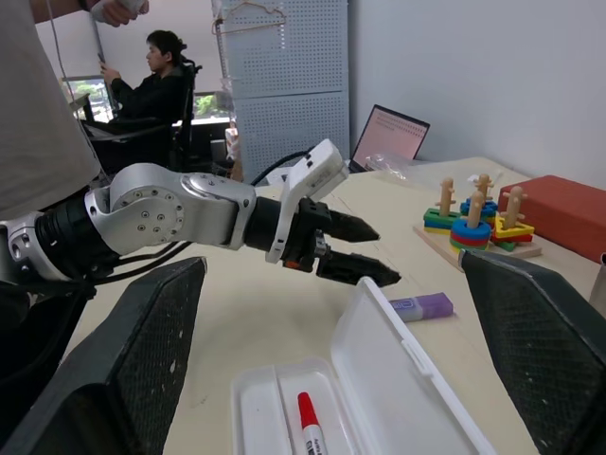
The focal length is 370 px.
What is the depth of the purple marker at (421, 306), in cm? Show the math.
True size ≈ 2.5 cm
Opposite edges: (420, 296), (423, 320)
Apparent size = √((423 − 420)² + (320 − 296)²) = 24 px
Distance from the camera = focal length × true size / apparent size = 370 × 2.5 / 24 = 38.5 cm
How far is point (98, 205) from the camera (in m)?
0.278
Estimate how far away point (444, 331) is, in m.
0.381
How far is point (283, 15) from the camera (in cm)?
133.5
